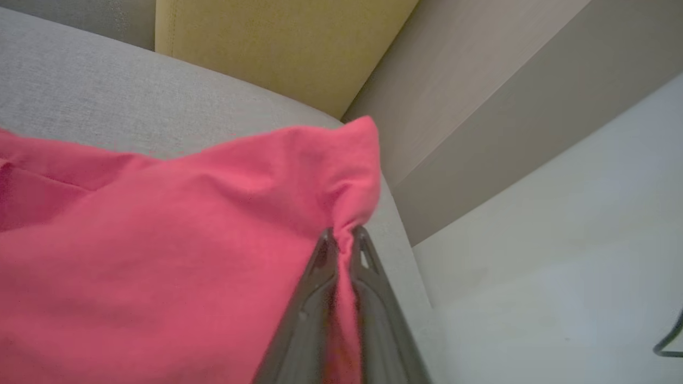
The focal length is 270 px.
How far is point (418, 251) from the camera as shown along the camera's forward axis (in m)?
0.672

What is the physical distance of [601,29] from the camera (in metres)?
0.264

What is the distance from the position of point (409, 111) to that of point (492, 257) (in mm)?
336

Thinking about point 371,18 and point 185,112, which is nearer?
point 185,112

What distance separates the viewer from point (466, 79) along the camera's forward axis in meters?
0.339

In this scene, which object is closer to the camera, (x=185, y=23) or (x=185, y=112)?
(x=185, y=112)

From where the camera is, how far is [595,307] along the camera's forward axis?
373mm

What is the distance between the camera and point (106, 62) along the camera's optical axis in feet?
0.753

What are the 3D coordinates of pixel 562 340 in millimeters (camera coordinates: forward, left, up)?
(398, -354, -237)

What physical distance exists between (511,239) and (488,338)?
198mm

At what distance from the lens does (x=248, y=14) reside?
336 mm

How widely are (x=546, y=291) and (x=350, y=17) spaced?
1.714 ft

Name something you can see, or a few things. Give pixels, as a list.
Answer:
- garment (155,240)

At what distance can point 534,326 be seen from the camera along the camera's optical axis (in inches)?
17.09

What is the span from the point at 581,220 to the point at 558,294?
0.125 m

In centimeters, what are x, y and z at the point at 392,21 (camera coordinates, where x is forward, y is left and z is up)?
(38.7, -7.1, 23.6)

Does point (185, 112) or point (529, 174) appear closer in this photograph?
point (185, 112)

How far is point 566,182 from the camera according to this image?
0.439m
